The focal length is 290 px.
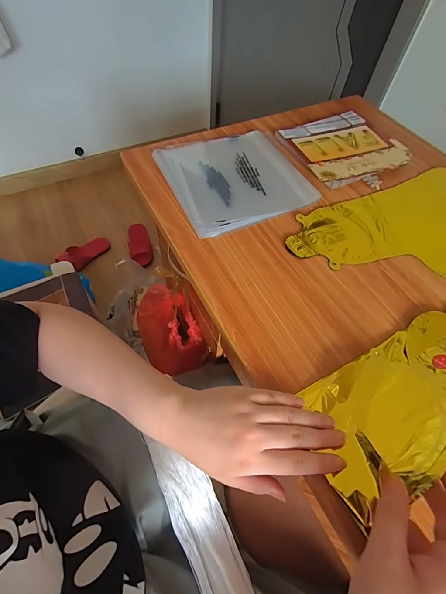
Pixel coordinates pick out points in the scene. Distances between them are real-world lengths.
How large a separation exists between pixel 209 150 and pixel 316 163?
0.183 meters

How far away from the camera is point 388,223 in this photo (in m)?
0.448

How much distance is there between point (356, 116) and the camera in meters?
0.578

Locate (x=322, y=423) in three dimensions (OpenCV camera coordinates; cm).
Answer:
(9.6, 12.2, 28.4)

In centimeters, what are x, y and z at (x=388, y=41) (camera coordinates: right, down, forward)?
(40.0, -61.7, 70.9)

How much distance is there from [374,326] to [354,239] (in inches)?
5.44

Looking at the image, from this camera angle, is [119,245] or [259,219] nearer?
[259,219]

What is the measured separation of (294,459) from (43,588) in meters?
0.226

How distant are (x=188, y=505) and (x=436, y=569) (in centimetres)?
33.8

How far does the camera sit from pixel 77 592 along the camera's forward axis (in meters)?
0.286

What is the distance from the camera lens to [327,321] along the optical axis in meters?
0.357

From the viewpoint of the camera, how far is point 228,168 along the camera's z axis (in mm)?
485

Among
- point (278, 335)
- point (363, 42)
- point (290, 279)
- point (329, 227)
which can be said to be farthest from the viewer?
point (363, 42)

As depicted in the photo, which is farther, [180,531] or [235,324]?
[180,531]

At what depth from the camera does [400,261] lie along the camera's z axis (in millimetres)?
409

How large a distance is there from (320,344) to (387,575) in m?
0.195

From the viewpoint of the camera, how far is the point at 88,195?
1477 millimetres

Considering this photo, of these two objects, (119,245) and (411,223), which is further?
(119,245)

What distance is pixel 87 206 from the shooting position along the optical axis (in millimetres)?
1475

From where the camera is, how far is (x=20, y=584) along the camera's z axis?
220 millimetres

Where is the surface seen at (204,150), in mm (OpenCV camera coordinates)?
(-31, -255, 509)

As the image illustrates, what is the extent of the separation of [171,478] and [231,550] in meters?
0.134

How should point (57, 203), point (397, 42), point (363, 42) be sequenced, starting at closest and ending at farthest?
point (397, 42) < point (363, 42) < point (57, 203)
